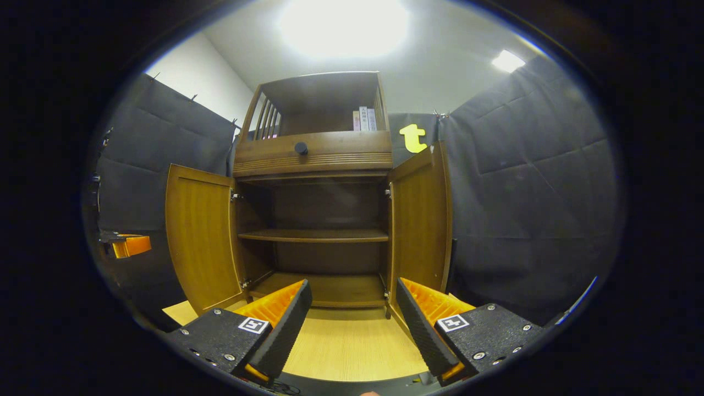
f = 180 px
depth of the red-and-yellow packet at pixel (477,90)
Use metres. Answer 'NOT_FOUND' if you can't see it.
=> NOT_FOUND
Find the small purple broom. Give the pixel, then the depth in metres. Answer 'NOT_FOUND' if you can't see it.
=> NOT_FOUND
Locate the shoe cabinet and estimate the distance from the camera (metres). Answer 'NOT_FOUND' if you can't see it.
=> (319,165), 0.508 m
